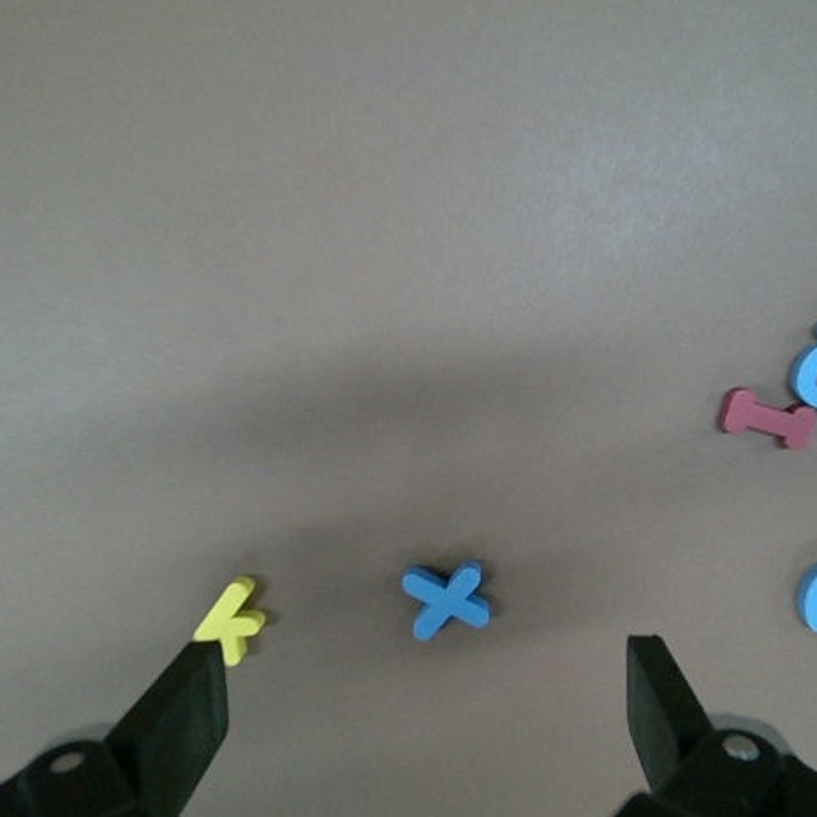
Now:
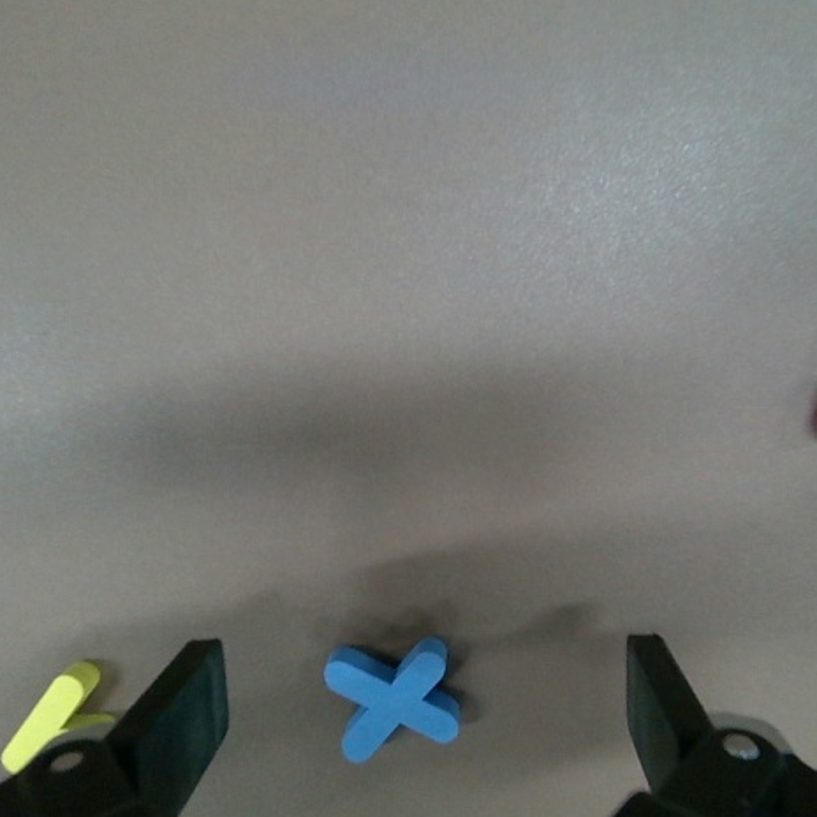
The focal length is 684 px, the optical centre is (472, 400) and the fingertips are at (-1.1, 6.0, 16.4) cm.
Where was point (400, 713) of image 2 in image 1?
[451, 608]
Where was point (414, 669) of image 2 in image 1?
[460, 579]
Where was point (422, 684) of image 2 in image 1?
[465, 589]
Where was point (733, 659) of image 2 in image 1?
[667, 576]
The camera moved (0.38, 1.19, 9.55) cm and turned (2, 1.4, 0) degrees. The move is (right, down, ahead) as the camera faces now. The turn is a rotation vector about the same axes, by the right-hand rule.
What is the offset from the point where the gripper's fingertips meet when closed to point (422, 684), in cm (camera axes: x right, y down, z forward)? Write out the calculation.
Same point in image 1: (465, 589)
Lens distortion: small
With the camera's turn undone = (465, 589) rotated by (-2, -1.4, 0) degrees = (448, 615)
Parallax in y = 615 - 684 = -69 px
Pixels from centre = 615 - 400 = 215 px
Depth = (focal length * move down - pixels from centre * move ahead) / parallax = (684 * 1.19 - 215 * 9.55) / (-69) = (813.96 - 2053.25) / (-69) = -1239.29 / (-69) = 18.0 cm
Right of the camera = (x - centre x) * depth / focal length = (422 - 472) * 18.0 / 684 = -1.3 cm
Down from the camera = (y - centre y) * depth / focal length = (684 - 400) * 18.0 / 684 = 7.5 cm
From the fingertips = (right, down, depth) - fingertips = (-1.3, 7.5, 18.0) - (-1.1, 6.0, 16.4) = (-0.2, 1.5, 1.6) cm
Would closing now pinch that exact spot? maybe
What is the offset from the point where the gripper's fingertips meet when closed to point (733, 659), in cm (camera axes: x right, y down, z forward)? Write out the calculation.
Same point in image 1: (667, 576)
Lens distortion: small
With the camera's turn undone = (667, 576) rotated by (-2, -1.4, 0) degrees = (651, 600)
Parallax in x = 651 - 733 = -82 px
Pixels from centre = 651 - 472 = 179 px
Depth = (focal length * move right - pixels from centre * move ahead) / parallax = (684 * 0.38 - 179 * 9.55) / (-82) = (259.92 - 1709.45) / (-82) = -1449.53 / (-82) = 17.7 cm
Right of the camera = (x - centre x) * depth / focal length = (733 - 472) * 17.7 / 684 = 6.8 cm
Down from the camera = (y - centre y) * depth / focal length = (659 - 400) * 17.7 / 684 = 6.7 cm
From the fingertips = (right, down, depth) - fingertips = (6.8, 6.7, 17.7) - (-1.1, 6.0, 16.4) = (7.9, 0.7, 1.3) cm
Would closing now pinch that exact spot? no
